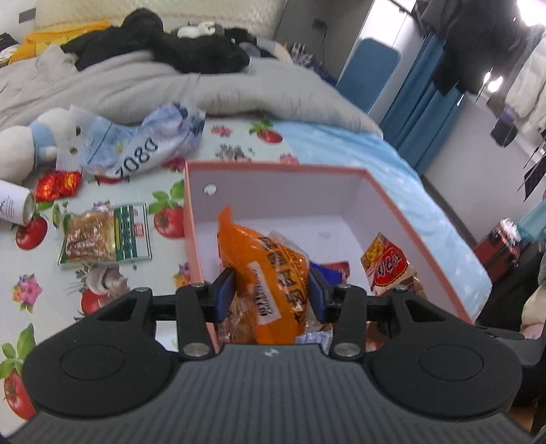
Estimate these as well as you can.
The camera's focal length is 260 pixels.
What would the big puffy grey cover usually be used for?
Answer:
Keeping warm in bed
Say whether the pink-rimmed white box @ (372, 211) is located less than 30 inches from the camera that shot this.
Answer:
yes
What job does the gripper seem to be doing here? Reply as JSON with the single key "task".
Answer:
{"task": "moving packets into or out of an open box on a bed"}
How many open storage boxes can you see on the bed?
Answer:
Just one
